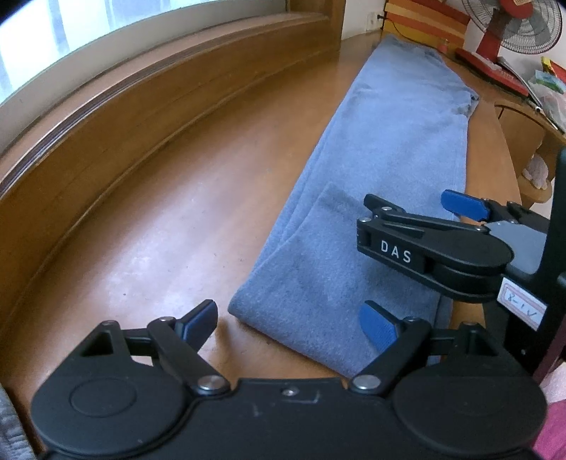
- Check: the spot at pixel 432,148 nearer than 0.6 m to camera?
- yep
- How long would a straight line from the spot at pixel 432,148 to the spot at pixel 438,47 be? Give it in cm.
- about 95.5 cm
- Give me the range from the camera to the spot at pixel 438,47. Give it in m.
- about 0.732 m
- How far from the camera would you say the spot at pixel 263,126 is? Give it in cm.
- about 28.2 cm
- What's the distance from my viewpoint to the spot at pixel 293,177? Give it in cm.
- about 23.2 cm
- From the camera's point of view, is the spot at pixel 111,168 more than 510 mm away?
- nope
